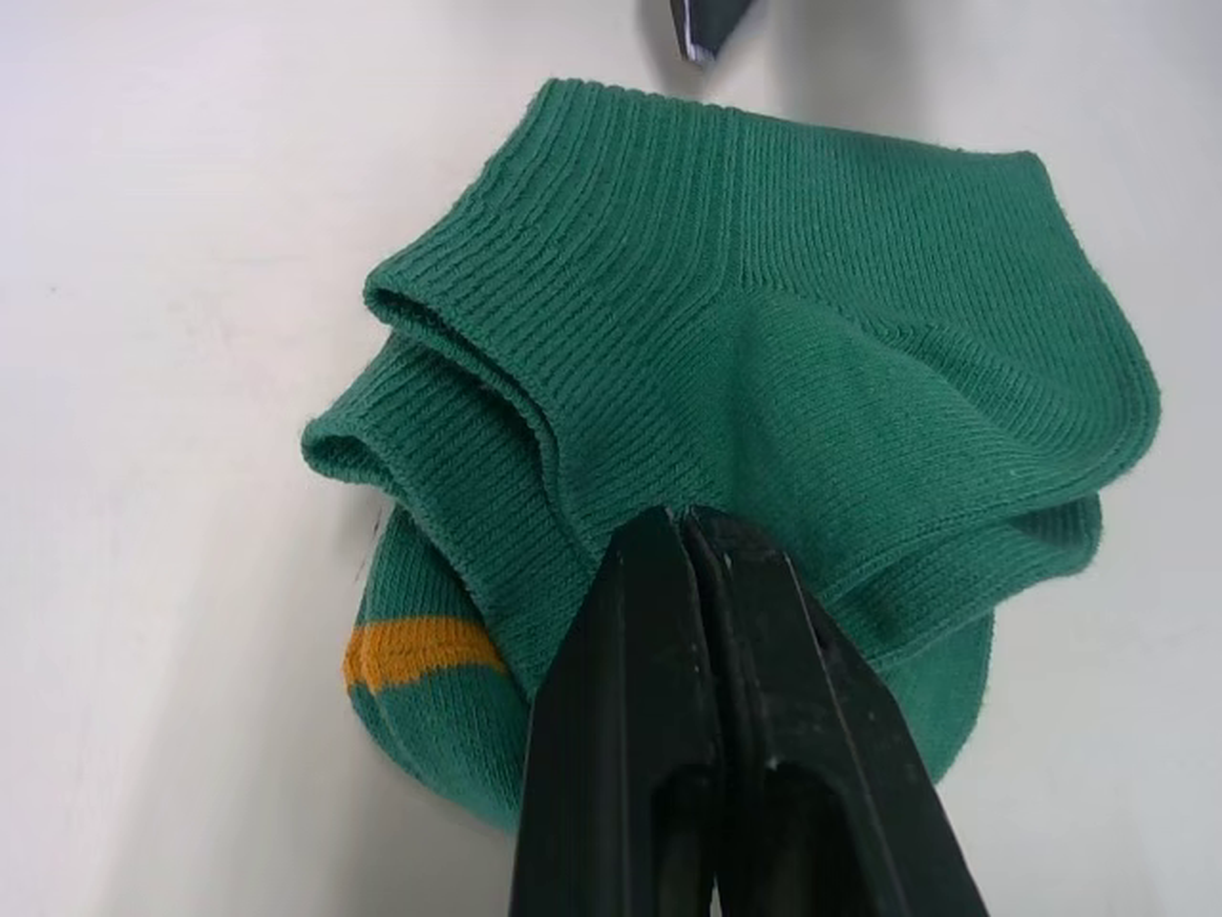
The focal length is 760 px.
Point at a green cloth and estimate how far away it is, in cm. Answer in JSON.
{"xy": [854, 342], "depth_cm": 10.4}
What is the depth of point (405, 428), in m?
0.084
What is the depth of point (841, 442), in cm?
9.4
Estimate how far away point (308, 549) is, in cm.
12.8
